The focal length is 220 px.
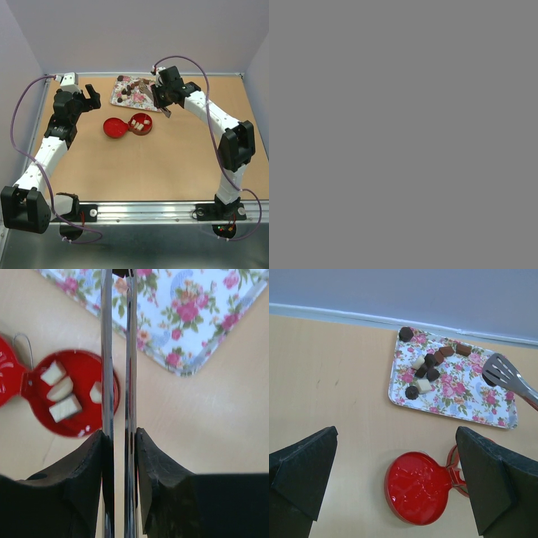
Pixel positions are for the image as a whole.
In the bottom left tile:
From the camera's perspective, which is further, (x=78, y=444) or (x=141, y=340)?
(x=78, y=444)

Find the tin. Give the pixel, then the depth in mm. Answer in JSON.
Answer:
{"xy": [74, 398], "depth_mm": 275}

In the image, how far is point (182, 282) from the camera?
0.271 meters

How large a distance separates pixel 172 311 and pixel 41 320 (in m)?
0.170

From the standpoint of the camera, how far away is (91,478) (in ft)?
0.316

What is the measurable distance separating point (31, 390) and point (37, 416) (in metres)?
0.037

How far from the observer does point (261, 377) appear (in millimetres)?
284

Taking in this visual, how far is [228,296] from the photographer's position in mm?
271

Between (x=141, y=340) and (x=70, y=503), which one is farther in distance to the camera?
(x=141, y=340)

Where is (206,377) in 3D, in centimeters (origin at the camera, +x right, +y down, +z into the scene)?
(9.3, -3.3, 28.8)

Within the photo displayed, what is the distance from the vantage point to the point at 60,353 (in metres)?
0.261

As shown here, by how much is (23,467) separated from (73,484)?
294 millimetres

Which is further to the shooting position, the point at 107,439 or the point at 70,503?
the point at 107,439

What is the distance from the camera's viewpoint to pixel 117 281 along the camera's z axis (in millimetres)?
274

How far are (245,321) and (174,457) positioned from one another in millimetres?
195

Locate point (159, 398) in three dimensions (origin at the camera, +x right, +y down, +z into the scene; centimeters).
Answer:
(3.3, -0.6, 29.4)

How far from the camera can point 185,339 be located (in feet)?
0.921

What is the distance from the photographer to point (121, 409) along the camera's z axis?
29.9cm
